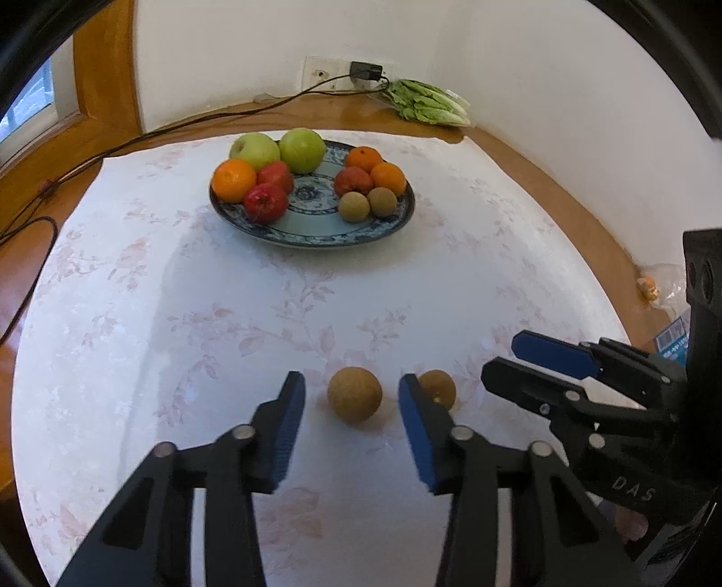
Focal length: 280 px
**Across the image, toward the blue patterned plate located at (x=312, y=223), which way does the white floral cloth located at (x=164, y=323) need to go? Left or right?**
right

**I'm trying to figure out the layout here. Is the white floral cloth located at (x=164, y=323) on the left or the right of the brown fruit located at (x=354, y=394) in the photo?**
left

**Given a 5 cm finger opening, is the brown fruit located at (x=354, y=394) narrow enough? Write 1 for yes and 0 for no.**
1

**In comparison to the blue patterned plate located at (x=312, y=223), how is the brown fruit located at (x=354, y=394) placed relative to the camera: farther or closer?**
closer

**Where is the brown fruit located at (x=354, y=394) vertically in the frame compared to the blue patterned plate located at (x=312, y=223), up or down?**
down

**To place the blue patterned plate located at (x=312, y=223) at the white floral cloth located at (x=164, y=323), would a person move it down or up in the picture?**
down

